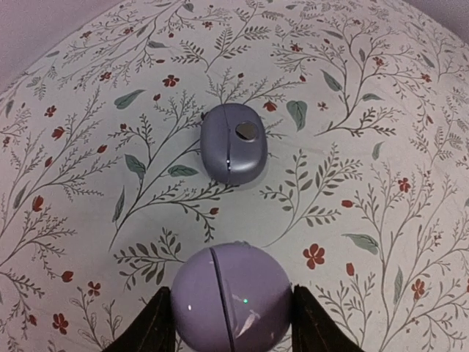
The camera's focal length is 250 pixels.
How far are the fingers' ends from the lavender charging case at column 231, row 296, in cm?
roughly 1.5 centimetres

